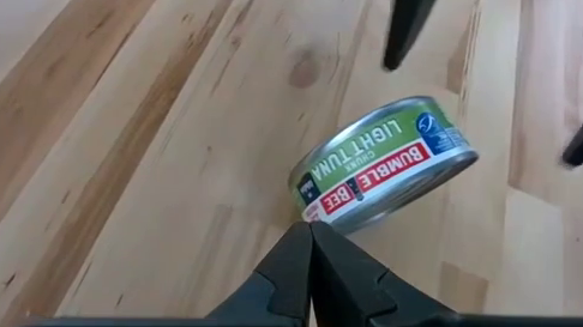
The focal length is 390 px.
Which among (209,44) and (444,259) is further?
(209,44)

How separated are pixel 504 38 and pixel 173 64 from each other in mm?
268

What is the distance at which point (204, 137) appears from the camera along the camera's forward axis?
224mm

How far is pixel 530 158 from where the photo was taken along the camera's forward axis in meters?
0.281

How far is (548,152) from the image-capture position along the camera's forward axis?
28.8cm

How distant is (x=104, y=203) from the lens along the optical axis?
195 mm

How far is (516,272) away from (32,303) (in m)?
0.265

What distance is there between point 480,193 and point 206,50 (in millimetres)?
200

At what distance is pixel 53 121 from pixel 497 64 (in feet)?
1.036

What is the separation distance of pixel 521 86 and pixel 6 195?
0.351m

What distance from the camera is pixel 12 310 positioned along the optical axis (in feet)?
0.545

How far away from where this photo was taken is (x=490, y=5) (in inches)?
13.44

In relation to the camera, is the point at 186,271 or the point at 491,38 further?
the point at 491,38

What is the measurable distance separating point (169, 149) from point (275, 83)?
81mm

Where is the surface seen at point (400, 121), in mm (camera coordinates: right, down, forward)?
(43, -17, 156)

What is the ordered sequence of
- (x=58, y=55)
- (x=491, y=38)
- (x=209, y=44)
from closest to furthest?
(x=58, y=55) → (x=209, y=44) → (x=491, y=38)

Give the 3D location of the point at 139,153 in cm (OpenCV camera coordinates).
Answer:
(-8.3, -0.5, 21.1)

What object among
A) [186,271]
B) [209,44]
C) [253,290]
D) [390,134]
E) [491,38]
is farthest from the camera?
[491,38]

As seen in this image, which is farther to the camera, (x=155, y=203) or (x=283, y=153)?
(x=283, y=153)

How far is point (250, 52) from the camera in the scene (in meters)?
0.257

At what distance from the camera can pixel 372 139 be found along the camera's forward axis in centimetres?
15.5

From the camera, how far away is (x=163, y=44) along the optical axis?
24.3cm

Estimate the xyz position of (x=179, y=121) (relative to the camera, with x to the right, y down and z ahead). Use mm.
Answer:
(-65, -24, 224)
